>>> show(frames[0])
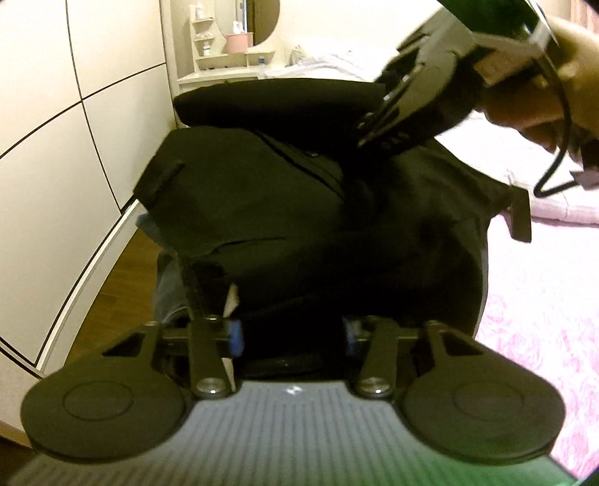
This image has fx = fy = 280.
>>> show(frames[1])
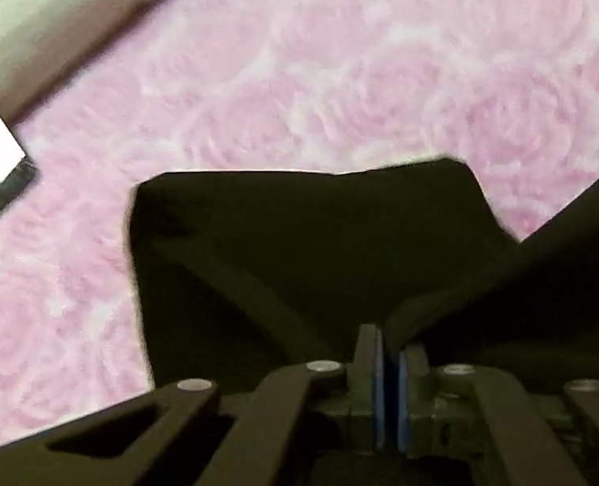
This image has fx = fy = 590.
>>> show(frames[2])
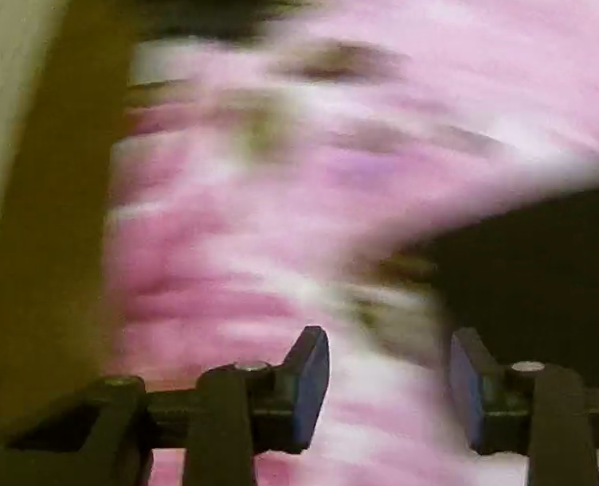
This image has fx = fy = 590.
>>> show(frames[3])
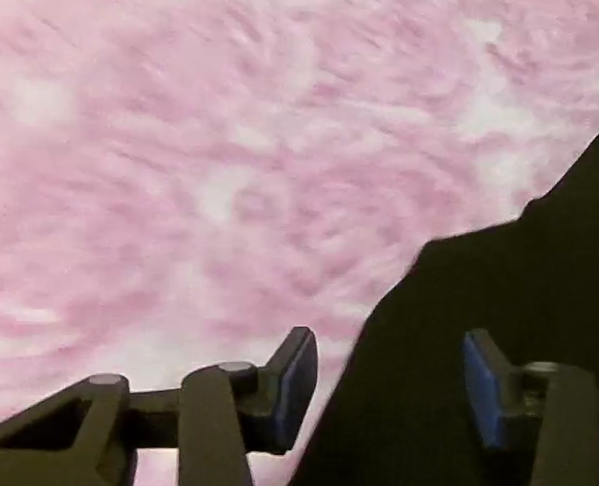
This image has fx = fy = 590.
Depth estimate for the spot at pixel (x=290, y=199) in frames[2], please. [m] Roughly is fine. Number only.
0.33
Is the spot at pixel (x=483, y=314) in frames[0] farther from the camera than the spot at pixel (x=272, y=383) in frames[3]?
Yep.
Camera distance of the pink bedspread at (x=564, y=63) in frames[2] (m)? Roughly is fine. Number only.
0.31
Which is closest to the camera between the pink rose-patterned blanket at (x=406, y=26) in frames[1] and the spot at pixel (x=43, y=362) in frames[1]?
spot at pixel (x=43, y=362) in frames[1]
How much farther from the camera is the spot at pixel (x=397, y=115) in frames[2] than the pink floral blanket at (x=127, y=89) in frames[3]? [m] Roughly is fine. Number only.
0.04
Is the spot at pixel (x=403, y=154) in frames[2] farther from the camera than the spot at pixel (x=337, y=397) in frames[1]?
Yep.
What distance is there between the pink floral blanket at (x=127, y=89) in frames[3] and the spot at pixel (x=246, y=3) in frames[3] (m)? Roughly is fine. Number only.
0.09
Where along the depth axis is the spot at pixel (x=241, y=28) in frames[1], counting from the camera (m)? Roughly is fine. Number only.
0.58
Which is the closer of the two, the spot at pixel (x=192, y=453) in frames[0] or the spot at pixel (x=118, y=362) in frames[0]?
spot at pixel (x=192, y=453) in frames[0]
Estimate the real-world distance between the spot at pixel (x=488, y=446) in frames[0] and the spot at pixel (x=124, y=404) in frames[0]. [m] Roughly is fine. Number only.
0.08
